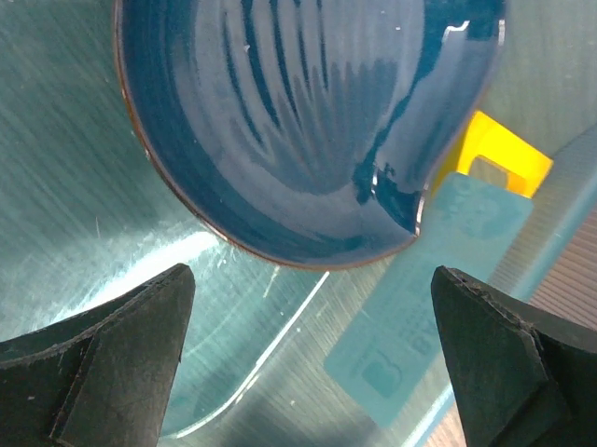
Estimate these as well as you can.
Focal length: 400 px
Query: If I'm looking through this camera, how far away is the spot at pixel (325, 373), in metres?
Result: 0.256
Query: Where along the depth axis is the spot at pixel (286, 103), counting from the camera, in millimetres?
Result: 170
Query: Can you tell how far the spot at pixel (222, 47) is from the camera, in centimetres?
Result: 15.1
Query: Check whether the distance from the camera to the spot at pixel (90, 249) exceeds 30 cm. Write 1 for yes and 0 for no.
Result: 0
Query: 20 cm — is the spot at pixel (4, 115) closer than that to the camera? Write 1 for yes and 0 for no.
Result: 1
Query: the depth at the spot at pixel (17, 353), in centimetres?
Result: 7.4
